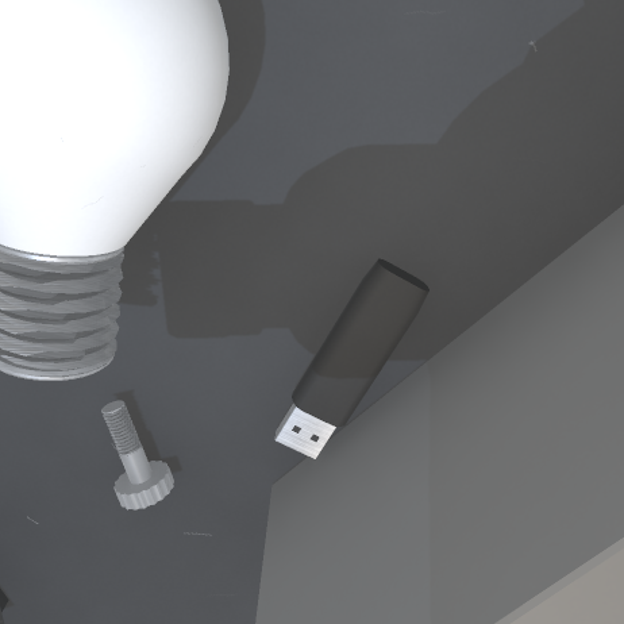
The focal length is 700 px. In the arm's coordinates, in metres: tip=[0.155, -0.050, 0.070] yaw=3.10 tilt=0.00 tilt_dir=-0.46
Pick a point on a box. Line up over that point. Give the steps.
Box: at (573, 440)
Going straight down, the gripper lands at: (373, 326)
Offset right in the picture ≈ 0.030 m
Offset up in the picture ≈ 0.001 m
Picture right, in the arm's axes = (cos(yaw), sin(yaw)) = (cos(3.10), sin(3.10)) = (-0.999, 0.042)
Picture up, in the arm's axes = (-sin(yaw), cos(yaw)) = (-0.042, -0.999)
Move = offset right * picture right + offset up * picture up = 0.030 * (-0.999, 0.042) + 0.001 * (-0.042, -0.999) = (-0.030, 0.000) m
Target = tip + move = (0.155, -0.050) + (-0.030, 0.000) = (0.125, -0.050) m
Distance to move = sqrt((-0.030)^2 + 0.000^2) = 0.030 m
Lined up before the move (within 0.02 m)? 0.030 >= 0.02, so no
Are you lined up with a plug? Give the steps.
Plug: at (351, 357)
Going straight down, the gripper lands at: (373, 326)
Offset right in the picture ≈ -0.005 m
Offset up in the picture ≈ -0.008 m
Picture right, in the arm's axes = (cos(yaw), sin(yaw)) = (cos(3.10), sin(3.10)) = (-0.999, 0.042)
Picture up, in the arm's axes = (-sin(yaw), cos(yaw)) = (-0.042, -0.999)
Move = offset right * picture right + offset up * picture up = -0.005 * (-0.999, 0.042) + (-0.008) * (-0.042, -0.999) = (0.005, 0.008) m
Target = tip + move = (0.155, -0.050) + (0.005, 0.008) = (0.160, -0.042) m
Distance to move = sqrt(0.005^2 + 0.008^2) = 0.009 m
Lined up (within 0.02 m)? 0.009 < 0.02, so yes
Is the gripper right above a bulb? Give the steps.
Bulb: at (64, 145)
Going straight down, the gripper lands at: (373, 326)
Offset right in the picture ≈ -0.049 m
Offset up in the picture ≈ 0.049 m
Picture right, in the arm's axes = (cos(yaw), sin(yaw)) = (cos(3.10), sin(3.10)) = (-0.999, 0.042)
Picture up, in the arm's axes = (-sin(yaw), cos(yaw)) = (-0.042, -0.999)
Move = offset right * picture right + offset up * picture up = -0.049 * (-0.999, 0.042) + 0.049 * (-0.042, -0.999) = (0.047, -0.051) m
Target = tip + move = (0.155, -0.050) + (0.047, -0.051) = (0.202, -0.101) m
Distance to move = sqrt(0.047^2 + (-0.051)^2) = 0.069 m
Lined up (within 0.02 m)? 0.069 >= 0.02, so no
